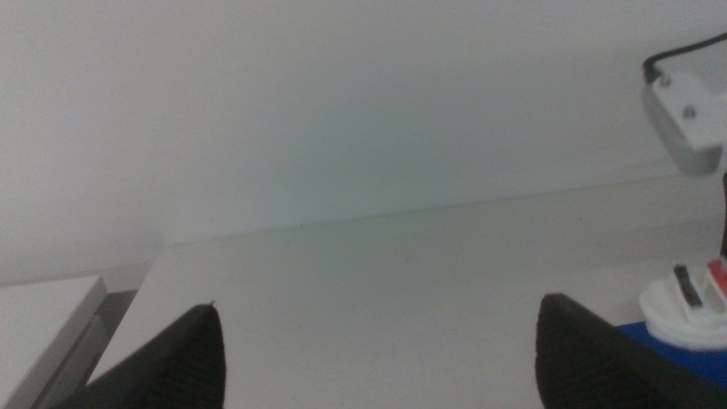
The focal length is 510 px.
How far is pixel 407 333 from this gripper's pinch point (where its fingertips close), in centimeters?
32.8

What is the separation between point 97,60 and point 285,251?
290 mm

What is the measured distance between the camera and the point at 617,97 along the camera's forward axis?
2.032 ft

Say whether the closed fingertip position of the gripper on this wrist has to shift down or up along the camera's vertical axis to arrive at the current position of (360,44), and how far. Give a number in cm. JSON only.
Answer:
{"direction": "up", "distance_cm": 20.9}

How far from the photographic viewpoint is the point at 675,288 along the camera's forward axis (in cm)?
39.5

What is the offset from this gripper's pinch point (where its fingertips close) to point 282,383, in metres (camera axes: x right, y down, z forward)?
(-0.071, 0.108, 0.280)

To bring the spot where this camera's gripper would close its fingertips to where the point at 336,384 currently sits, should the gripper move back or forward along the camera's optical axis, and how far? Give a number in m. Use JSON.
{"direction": "forward", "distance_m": 0.273}

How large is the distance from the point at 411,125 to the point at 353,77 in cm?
8.9

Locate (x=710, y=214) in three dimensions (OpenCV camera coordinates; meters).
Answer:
(0.368, 0.008, 0.556)

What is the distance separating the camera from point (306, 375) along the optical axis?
0.405 metres

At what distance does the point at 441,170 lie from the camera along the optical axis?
2.102 ft

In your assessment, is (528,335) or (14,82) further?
(14,82)

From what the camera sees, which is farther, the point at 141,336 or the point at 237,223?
the point at 237,223

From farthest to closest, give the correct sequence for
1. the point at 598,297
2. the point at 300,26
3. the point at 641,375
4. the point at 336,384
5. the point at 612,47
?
the point at 612,47, the point at 300,26, the point at 598,297, the point at 336,384, the point at 641,375

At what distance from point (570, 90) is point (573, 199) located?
0.429 feet

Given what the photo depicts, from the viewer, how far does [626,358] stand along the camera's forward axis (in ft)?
0.280

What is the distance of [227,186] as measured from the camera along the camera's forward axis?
628 millimetres

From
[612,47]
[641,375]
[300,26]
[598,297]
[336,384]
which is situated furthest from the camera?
[612,47]

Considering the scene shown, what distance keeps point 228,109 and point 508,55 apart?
325 mm

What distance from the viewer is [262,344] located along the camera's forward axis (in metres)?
0.445

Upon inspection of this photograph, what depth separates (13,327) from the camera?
20.15 inches

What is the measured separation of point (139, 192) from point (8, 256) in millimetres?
193

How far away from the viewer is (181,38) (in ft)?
1.817

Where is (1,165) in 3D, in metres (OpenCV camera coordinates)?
(-0.426, -0.049, 0.596)

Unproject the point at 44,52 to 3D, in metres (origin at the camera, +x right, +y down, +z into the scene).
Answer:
(-0.345, -0.165, 0.549)

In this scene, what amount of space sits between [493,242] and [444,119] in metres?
0.159

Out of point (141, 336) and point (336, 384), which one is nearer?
point (336, 384)
